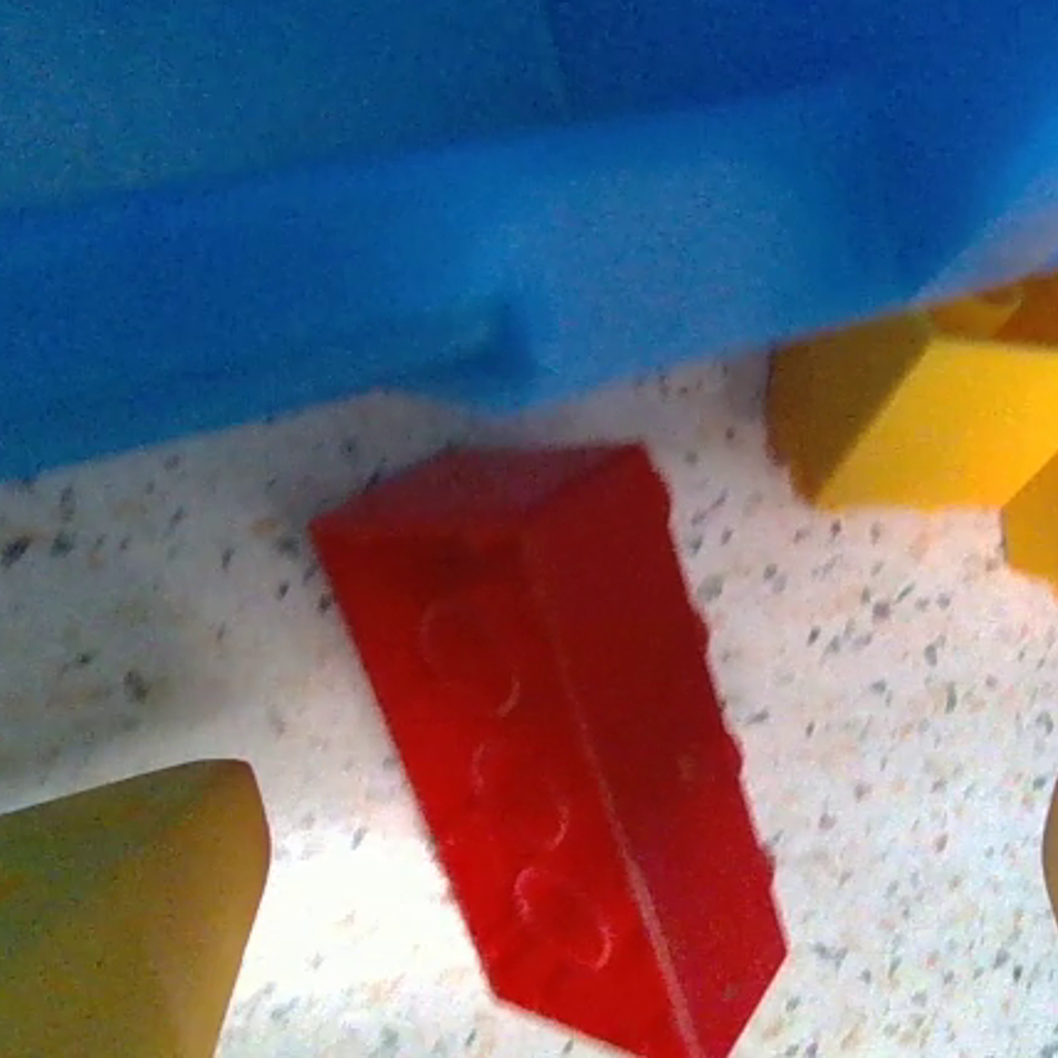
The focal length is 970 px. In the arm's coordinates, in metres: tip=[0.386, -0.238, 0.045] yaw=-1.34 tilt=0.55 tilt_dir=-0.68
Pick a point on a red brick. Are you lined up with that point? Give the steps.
Red brick: pixel (552, 737)
Spot straight below the gripper: (650, 816)
Offset right in the image: about -0.009 m
Offset up in the image: about 0.010 m
Image right, in the arm's axes = (cos(yaw), sin(yaw)) = (cos(-1.34), sin(-1.34)) = (0.229, -0.973)
Image up, in the arm's axes = (-sin(yaw), cos(yaw)) = (0.973, 0.229)
Move = offset right * image right + offset up * image up = -0.009 * (0.229, -0.973) + 0.010 * (0.973, 0.229) = (0.008, 0.011) m
Goal = tip + move = (0.386, -0.238) + (0.008, 0.011) = (0.394, -0.227) m
Distance to move = sqrt(0.008^2 + 0.011^2) = 0.014 m
Lined up (within 0.02 m)? 0.014 < 0.02, so yes
